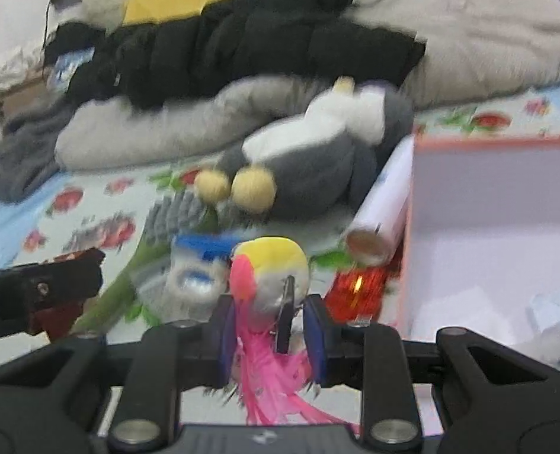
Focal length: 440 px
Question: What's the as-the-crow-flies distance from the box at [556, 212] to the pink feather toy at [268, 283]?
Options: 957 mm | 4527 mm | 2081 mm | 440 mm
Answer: 440 mm

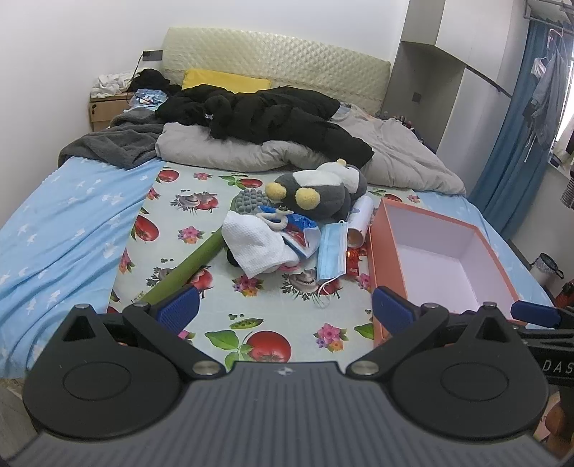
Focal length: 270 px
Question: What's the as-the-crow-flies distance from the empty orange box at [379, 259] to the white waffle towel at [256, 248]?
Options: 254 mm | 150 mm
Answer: 254 mm

